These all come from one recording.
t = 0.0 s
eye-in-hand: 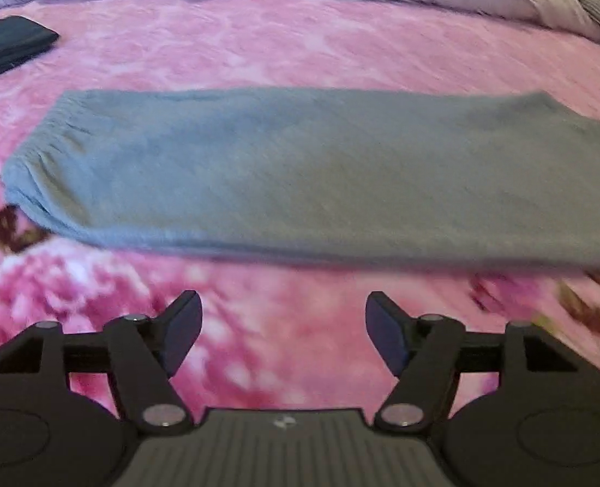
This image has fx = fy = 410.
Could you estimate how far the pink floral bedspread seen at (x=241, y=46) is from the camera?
0.521m.
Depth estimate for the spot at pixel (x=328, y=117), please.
0.361m.
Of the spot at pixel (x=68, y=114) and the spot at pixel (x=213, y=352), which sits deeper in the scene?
The spot at pixel (x=68, y=114).
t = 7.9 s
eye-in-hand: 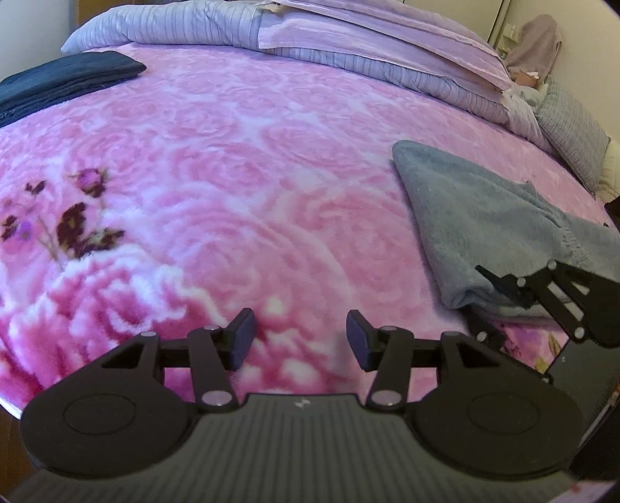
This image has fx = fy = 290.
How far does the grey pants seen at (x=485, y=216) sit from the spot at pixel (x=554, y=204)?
0.435m.
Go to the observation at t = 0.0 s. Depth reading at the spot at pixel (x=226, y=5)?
0.633m.
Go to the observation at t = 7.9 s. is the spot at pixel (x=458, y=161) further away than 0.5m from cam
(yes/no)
No.
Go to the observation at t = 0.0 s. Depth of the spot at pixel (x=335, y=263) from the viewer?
0.267m.
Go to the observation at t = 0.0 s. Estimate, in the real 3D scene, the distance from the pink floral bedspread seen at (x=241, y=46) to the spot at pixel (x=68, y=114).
0.285m.
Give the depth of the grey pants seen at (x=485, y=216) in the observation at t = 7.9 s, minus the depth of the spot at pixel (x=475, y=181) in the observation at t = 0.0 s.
-0.058m.
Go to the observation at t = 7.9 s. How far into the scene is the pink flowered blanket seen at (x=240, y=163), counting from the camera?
0.271m.
